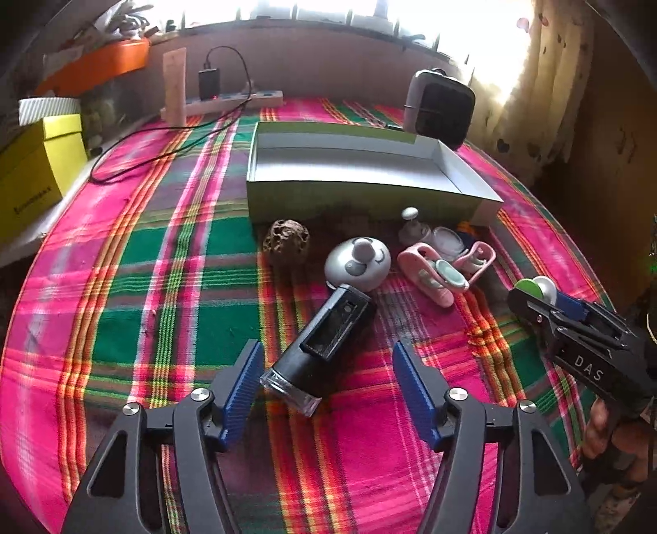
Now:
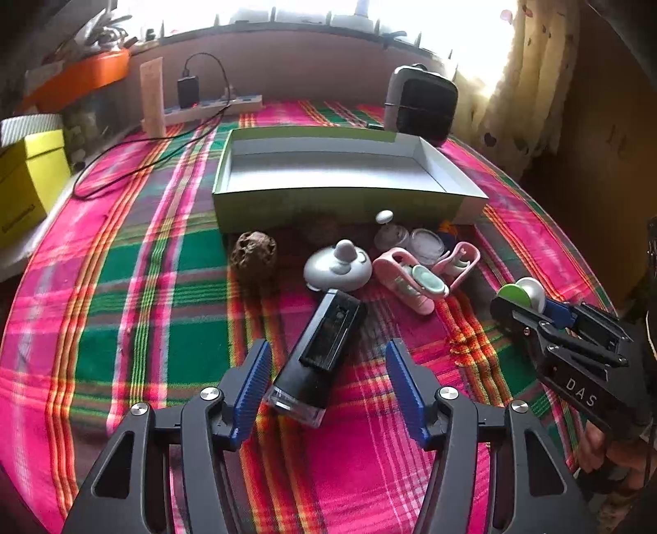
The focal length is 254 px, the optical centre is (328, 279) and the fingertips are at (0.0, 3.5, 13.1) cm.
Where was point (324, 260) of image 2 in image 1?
[344, 255]
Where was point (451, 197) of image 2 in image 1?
[468, 199]
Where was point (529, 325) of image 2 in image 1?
[542, 313]
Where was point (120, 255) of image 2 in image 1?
[144, 238]
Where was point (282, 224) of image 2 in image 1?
[312, 215]
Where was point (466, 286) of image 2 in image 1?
[481, 283]
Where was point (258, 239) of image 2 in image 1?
[292, 226]
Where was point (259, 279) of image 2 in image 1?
[293, 265]
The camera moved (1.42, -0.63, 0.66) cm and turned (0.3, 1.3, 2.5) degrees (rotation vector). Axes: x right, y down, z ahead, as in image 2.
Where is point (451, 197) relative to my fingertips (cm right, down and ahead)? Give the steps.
Match in image 1: (468, 199)
Lens distortion: too large to triangulate
Depth: about 19.1 cm
Right of the camera: about 10.5 cm
Down from the camera: about -7.0 cm
Offset = (right, down, depth) - fingertips = (10.5, -7.0, 19.1) - (0.0, 3.5, 13.1) = (10.5, -10.5, 6.0) cm
Between the fingers? no
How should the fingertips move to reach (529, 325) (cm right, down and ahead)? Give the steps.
Match in image 1: (542, 313)
Lens distortion: too large to triangulate
Depth: about 11.8 cm
Right of the camera: about 12.4 cm
Down from the camera: about 2.8 cm
Offset = (right, down, depth) - fingertips = (12.4, 2.8, 11.8) - (0.0, 3.5, 13.1) = (12.4, -0.7, -1.3) cm
Between the fingers? no
